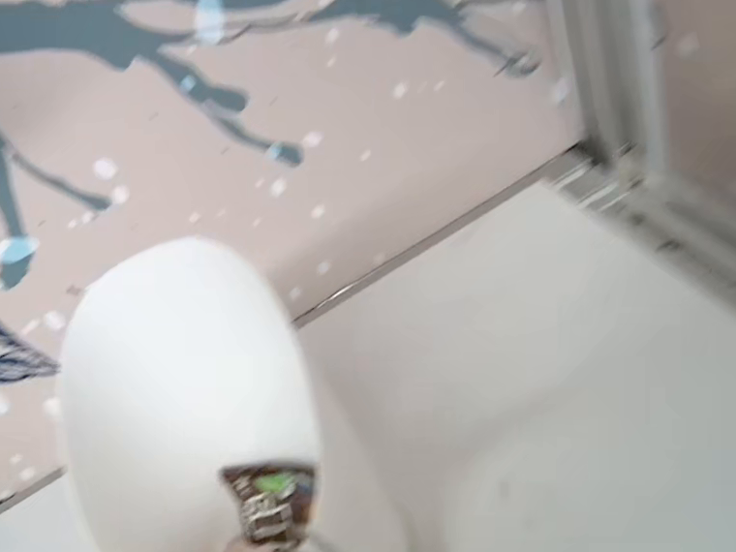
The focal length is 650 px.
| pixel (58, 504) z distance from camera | 44 cm. |
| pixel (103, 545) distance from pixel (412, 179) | 36 cm. |
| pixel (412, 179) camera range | 53 cm. |
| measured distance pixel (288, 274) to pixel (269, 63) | 15 cm. |
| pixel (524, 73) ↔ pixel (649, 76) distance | 8 cm. |
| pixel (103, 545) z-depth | 24 cm. |
